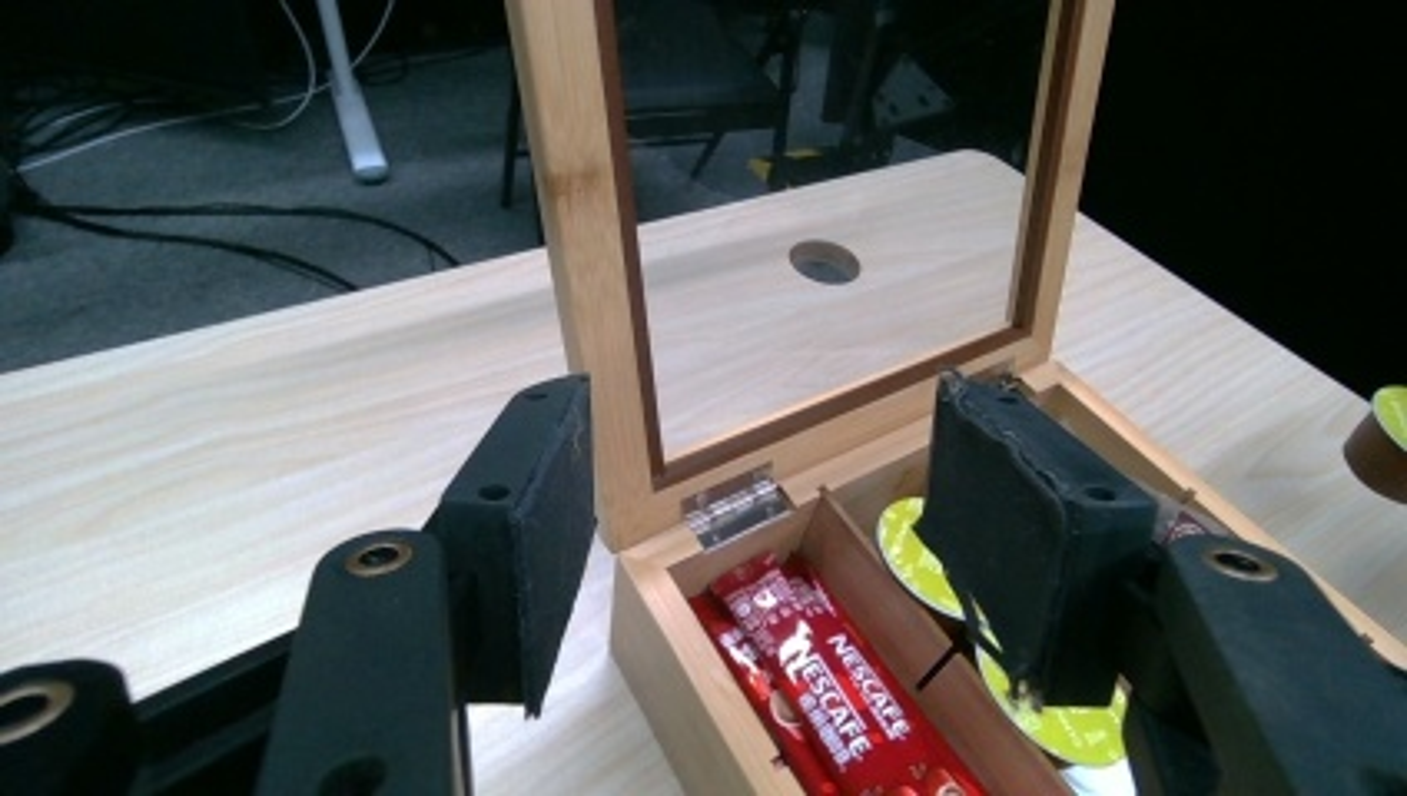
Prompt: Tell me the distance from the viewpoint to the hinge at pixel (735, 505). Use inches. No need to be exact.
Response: I'd estimate 10 inches.

